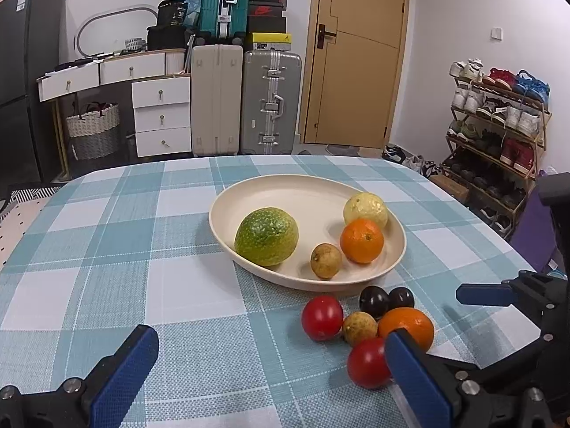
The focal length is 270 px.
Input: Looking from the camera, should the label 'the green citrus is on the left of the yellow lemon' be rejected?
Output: no
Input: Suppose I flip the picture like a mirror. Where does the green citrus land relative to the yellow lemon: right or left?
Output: right
